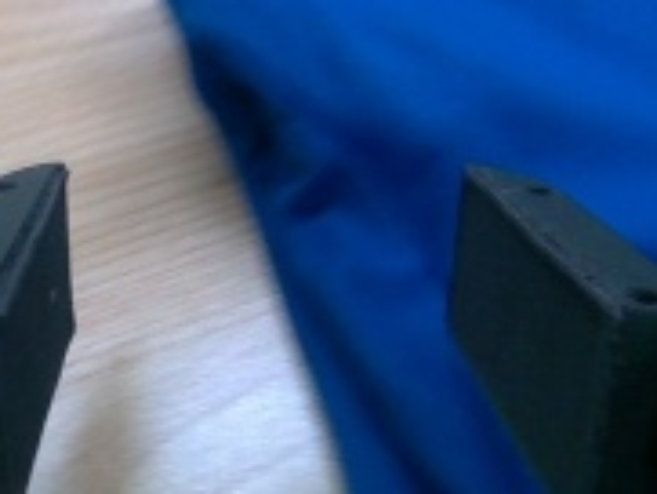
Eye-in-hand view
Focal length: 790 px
[INFO] dist the spot at <593, 70> to the spot at <339, 208> (millimetres): 58
[INFO] far object the spot at <411, 444> vs the spot at <615, 183>: spot at <615, 183>
[INFO] nearer to lens (the spot at <597, 343> / the spot at <593, 70>): spot at <597, 343>
[INFO] the spot at <179, 444> or the spot at <9, 401> nearer camera: spot at <9, 401>
[INFO] the spot at <339, 208> range from camera (millimetres): 139
[INFO] the spot at <615, 183> / the spot at <179, 444> distance (millimetres): 87
